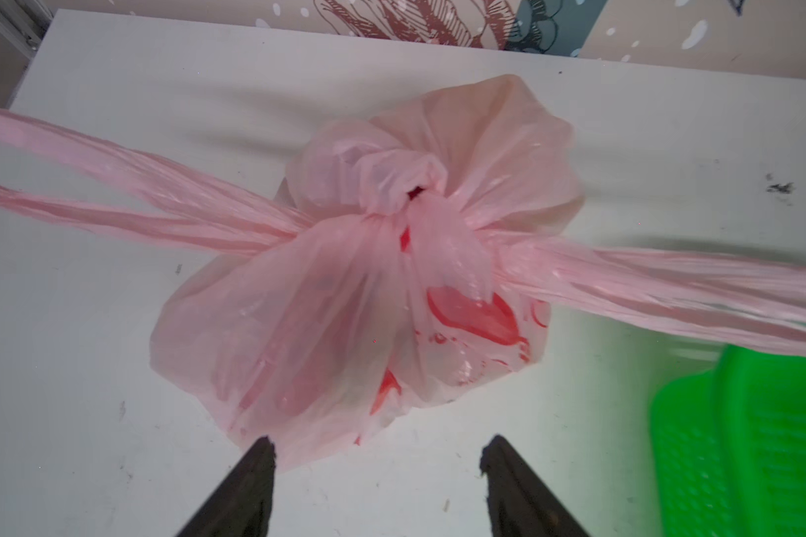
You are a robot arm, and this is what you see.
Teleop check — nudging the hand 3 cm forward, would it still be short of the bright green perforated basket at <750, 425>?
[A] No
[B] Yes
B
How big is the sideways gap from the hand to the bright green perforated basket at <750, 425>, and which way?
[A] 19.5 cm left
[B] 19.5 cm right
B
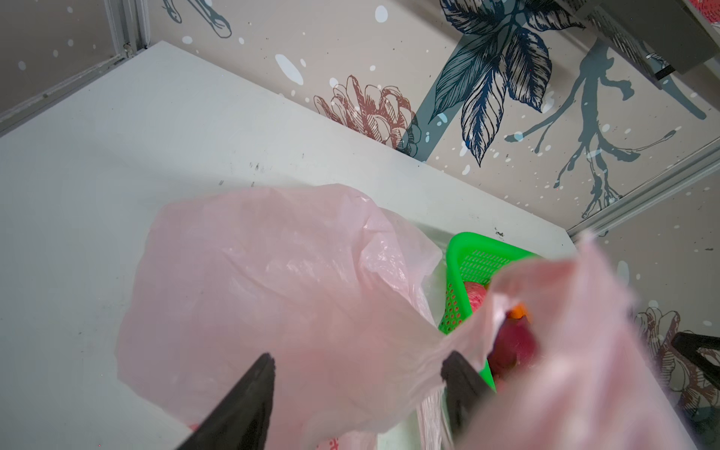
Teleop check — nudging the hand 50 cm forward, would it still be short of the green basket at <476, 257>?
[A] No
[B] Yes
A
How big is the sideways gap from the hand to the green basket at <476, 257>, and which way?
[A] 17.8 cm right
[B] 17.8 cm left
A
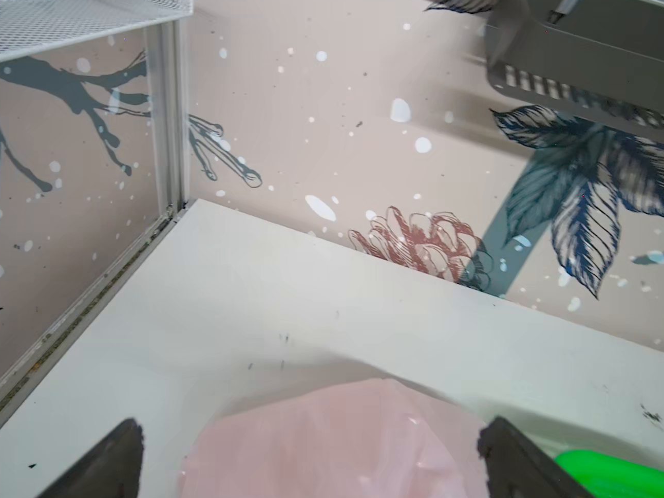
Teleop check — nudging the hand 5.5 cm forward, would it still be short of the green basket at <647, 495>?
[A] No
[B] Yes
B
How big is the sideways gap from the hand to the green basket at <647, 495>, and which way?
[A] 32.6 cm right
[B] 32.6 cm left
A
